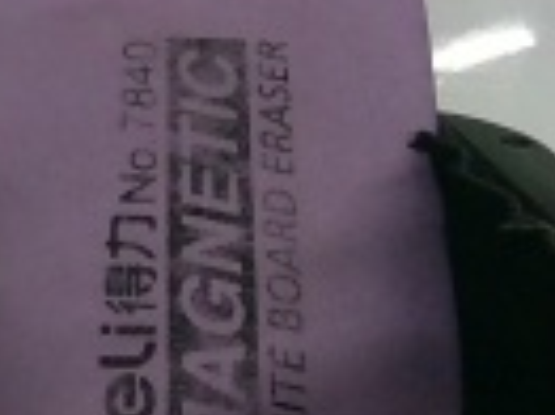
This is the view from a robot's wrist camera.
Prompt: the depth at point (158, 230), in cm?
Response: 8

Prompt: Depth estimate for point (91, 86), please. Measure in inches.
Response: 3

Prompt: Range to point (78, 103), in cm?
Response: 8

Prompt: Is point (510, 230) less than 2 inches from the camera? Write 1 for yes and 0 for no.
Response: 0

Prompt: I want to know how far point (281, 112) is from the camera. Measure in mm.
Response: 88

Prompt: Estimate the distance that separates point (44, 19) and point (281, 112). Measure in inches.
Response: 1

